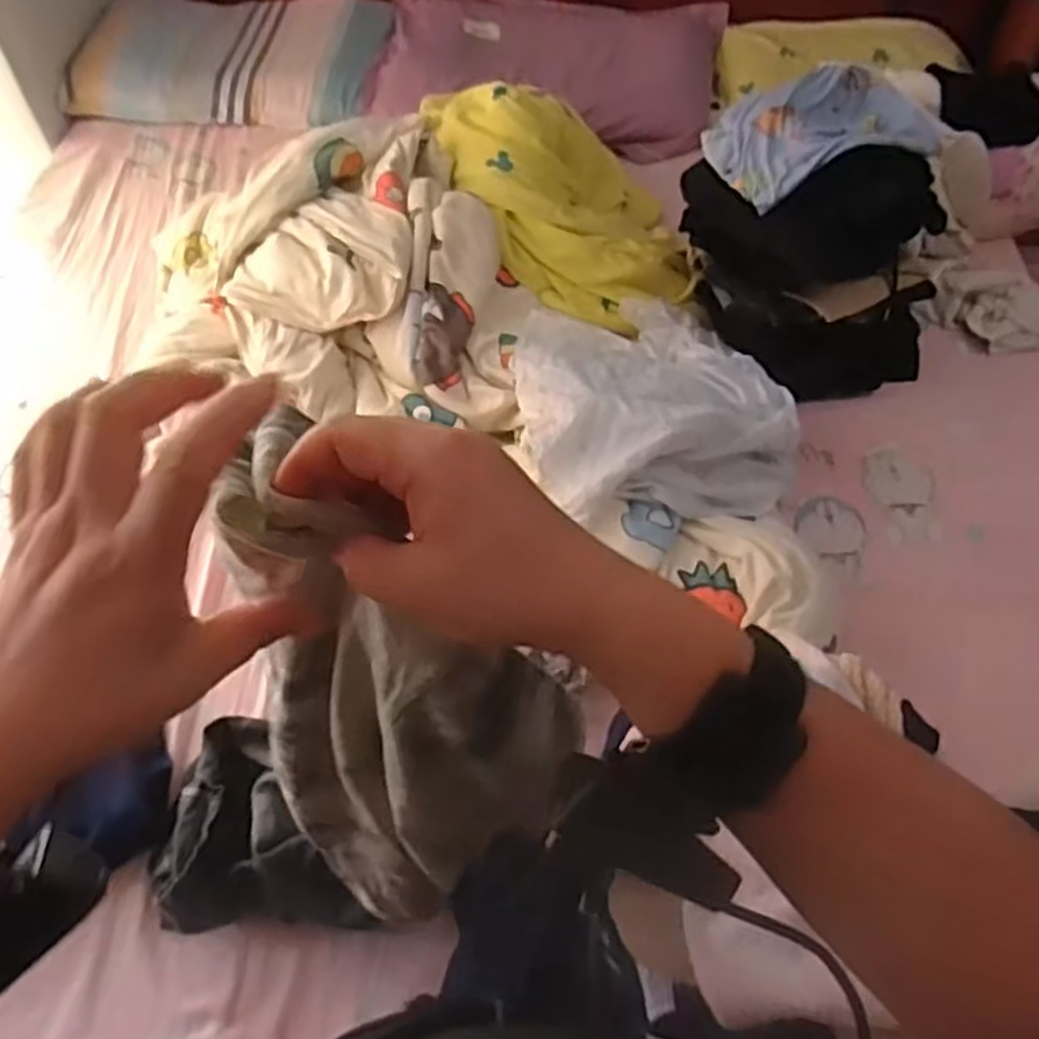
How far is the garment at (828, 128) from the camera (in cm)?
103.8
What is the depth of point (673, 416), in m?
1.008
